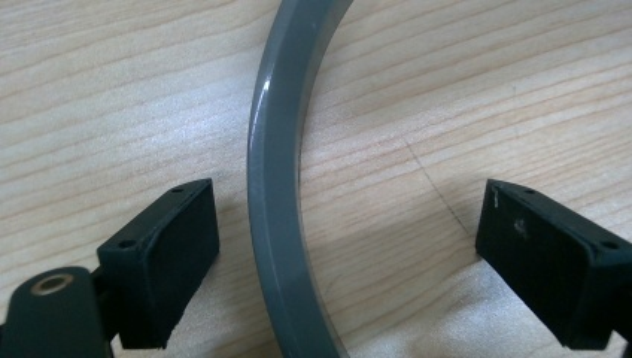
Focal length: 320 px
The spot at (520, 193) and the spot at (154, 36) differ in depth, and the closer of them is the spot at (520, 193).
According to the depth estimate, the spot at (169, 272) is 68 mm from the camera.
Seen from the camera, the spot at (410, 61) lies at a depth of 110 mm.
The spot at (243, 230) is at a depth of 102 mm.
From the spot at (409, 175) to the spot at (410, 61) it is 39 mm.
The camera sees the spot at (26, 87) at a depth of 108 mm.
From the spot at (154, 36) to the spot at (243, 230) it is 74 mm.
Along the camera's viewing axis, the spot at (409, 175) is 104 mm out.
